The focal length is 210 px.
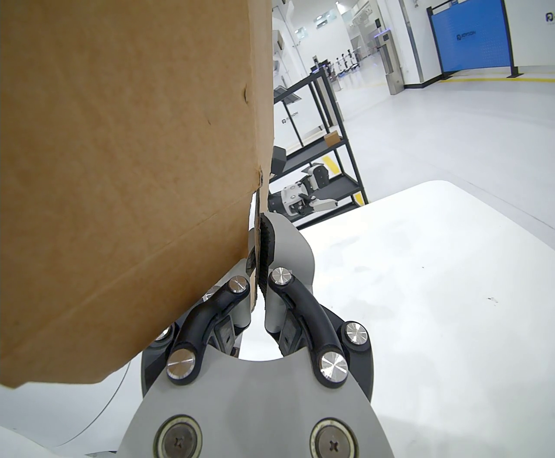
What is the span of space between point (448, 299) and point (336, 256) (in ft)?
0.814

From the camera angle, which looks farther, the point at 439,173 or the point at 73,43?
the point at 439,173

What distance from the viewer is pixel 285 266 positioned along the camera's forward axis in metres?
0.098

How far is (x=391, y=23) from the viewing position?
10.088 ft

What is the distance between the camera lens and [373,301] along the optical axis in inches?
15.26

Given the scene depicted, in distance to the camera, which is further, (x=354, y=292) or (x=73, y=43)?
(x=354, y=292)

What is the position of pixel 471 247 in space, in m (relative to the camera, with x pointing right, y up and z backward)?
(0.397, -0.040, -0.356)

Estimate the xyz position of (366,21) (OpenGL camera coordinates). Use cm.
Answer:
(200.9, 386.6, -352.6)

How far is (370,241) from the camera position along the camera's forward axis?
19.99 inches

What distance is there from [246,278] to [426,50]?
15.763 feet

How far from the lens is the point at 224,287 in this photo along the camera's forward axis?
87 mm

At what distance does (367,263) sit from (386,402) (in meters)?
0.259

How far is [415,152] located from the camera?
1924mm

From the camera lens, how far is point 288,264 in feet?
0.322

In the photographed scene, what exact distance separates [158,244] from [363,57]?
5.751 m

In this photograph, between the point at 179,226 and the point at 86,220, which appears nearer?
the point at 86,220

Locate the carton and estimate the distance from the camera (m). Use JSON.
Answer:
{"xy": [126, 173], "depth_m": 0.048}

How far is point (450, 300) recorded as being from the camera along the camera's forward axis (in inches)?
12.35
